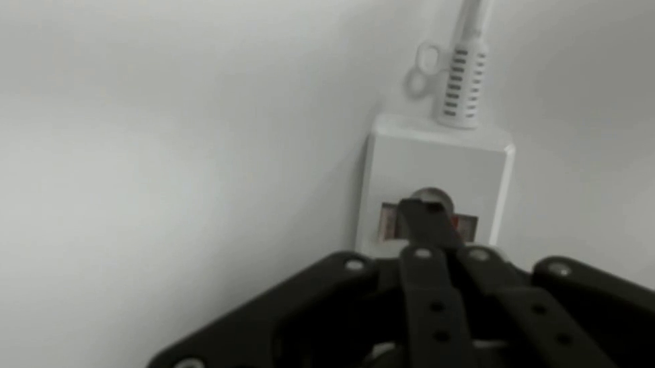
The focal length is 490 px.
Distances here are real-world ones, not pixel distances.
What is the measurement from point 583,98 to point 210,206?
163 millimetres

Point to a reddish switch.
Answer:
[466, 227]

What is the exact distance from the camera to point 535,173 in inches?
7.71

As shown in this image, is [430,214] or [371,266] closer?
[371,266]

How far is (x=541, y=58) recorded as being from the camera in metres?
0.183

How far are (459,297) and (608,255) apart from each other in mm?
131

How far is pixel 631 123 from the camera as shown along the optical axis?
0.183m

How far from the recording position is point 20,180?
0.247 metres

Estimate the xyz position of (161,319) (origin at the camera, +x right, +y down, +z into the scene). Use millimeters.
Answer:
(-85, 70, 255)

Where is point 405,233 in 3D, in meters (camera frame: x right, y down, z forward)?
(0.024, 0.015, 0.151)

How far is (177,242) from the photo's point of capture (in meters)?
0.239

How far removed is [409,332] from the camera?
0.297 feet

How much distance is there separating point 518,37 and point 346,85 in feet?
0.222

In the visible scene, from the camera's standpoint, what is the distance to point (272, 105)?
0.689 feet

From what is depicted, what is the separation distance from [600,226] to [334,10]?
0.137m

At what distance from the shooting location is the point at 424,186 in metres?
0.168

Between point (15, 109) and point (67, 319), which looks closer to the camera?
point (15, 109)

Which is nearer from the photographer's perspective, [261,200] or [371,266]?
[371,266]
